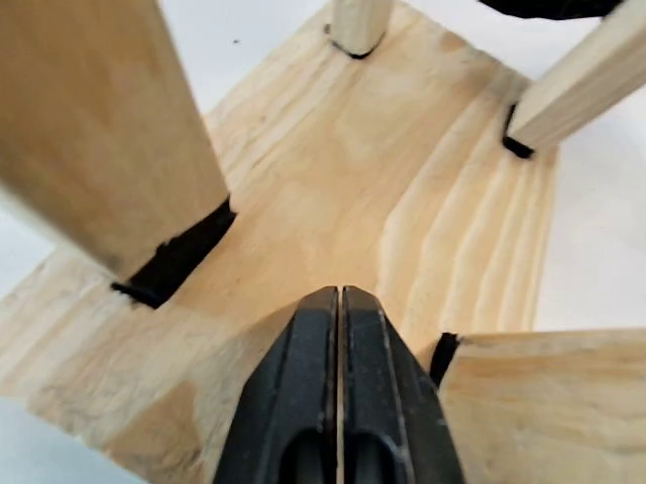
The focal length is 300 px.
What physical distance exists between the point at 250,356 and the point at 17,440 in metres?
0.07

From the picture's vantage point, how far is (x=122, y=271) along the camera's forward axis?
8.2cm

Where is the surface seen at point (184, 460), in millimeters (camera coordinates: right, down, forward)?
(-39, 51, 80)

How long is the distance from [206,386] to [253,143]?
8.5 cm

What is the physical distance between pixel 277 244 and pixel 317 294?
0.084 ft

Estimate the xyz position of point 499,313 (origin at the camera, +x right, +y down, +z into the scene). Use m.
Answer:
(0.066, 0.019, 0.121)

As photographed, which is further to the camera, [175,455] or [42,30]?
[175,455]

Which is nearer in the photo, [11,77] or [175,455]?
[11,77]

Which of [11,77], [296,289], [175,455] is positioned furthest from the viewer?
[296,289]

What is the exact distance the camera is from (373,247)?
4.51 inches

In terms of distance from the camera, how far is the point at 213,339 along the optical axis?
9.1 cm

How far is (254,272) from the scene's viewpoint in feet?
0.33

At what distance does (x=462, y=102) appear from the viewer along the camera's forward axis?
155 millimetres

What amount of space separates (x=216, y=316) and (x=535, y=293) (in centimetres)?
12.6

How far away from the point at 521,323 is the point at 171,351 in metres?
0.13

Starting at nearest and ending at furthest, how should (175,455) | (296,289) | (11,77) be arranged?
1. (11,77)
2. (175,455)
3. (296,289)

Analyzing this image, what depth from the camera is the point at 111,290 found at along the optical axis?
86 millimetres

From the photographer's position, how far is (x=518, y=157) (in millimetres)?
162

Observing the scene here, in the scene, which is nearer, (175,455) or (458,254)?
(175,455)

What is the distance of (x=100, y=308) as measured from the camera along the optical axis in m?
0.09

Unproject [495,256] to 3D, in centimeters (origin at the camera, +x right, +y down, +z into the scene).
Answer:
(6.9, -0.3, 13.0)

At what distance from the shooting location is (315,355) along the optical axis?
0.06m

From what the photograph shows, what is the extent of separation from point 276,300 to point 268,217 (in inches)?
1.19
